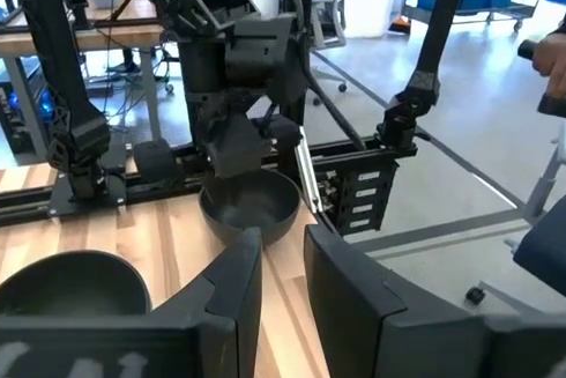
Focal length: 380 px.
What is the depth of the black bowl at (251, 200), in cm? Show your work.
True span ≈ 14.5 cm
Edge pixels: (201, 207), (298, 207)
Span in pixels = 298 − 201 = 97 px
Depth = focal length × true span / span in pixels = 380 × 14.5 / 97 = 56.8 cm
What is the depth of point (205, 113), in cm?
38.2
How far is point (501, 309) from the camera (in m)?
1.433
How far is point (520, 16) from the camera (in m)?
4.665
